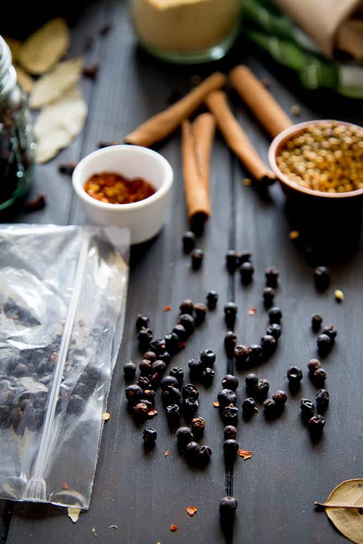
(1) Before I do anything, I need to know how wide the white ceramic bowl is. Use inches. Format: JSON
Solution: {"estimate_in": 2.5}
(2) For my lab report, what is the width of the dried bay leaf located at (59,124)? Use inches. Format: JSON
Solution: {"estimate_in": 1.2}
